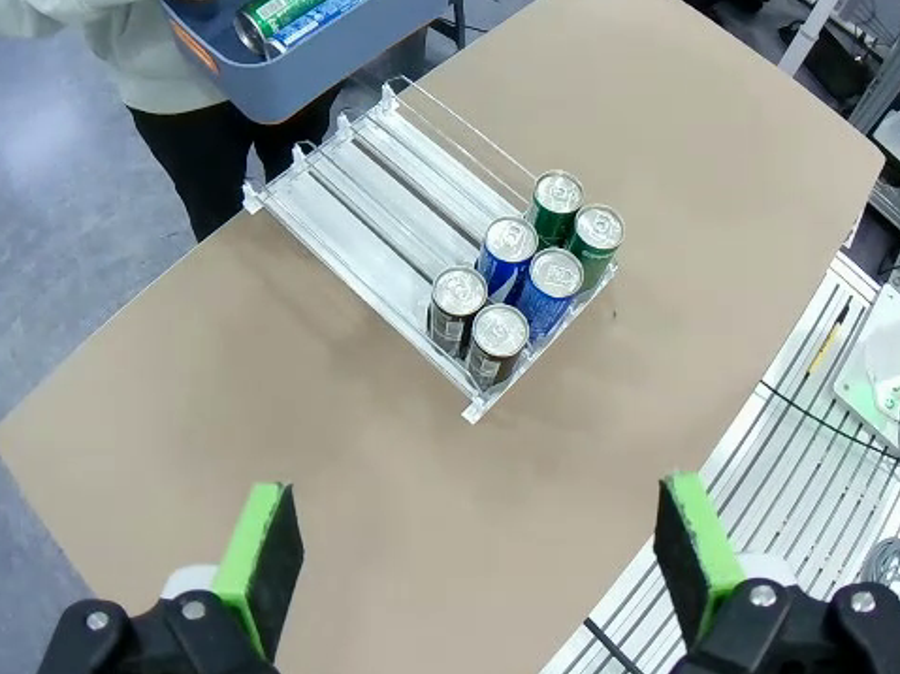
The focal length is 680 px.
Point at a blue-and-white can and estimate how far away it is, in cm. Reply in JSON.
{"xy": [511, 241], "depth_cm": 63.7}
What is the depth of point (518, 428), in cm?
70.3
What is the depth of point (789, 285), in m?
0.824
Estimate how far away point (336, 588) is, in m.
0.607
